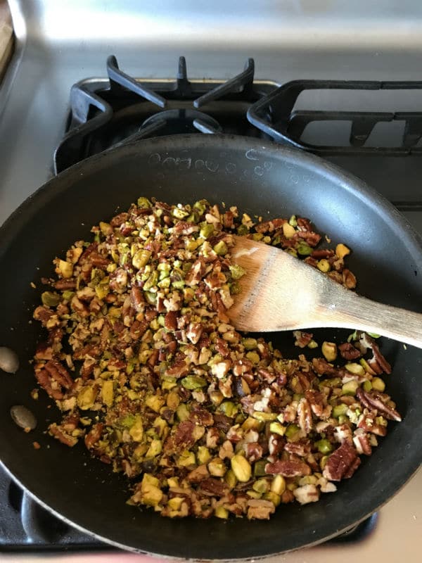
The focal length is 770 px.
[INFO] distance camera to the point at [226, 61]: 53 centimetres.
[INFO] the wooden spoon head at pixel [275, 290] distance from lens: 44 centimetres.
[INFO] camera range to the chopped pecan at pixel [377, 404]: 40 centimetres.
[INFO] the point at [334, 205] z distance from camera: 45 centimetres.
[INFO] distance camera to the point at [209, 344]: 42 centimetres.
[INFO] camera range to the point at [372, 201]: 43 centimetres.
